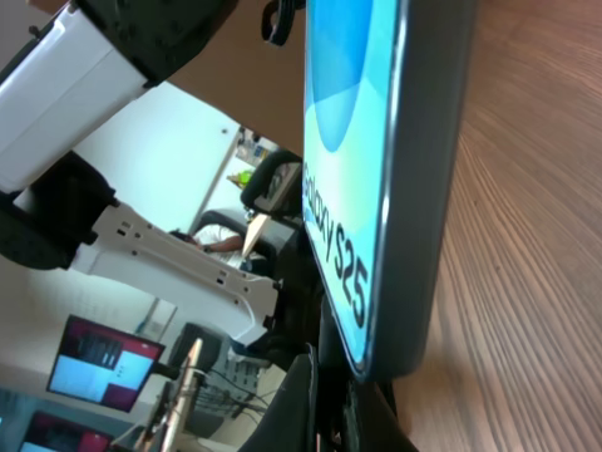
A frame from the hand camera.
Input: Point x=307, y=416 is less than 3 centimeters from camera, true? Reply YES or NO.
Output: NO
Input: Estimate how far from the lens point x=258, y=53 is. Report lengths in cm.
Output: About 78.9 centimeters from the camera.
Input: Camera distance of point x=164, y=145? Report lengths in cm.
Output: 270.6 centimeters, roughly.
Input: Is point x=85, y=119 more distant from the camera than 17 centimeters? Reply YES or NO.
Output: YES
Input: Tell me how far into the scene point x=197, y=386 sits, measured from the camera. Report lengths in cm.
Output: 182.3 centimeters from the camera.
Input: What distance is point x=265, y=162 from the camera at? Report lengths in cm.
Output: I'd estimate 193.9 centimeters.
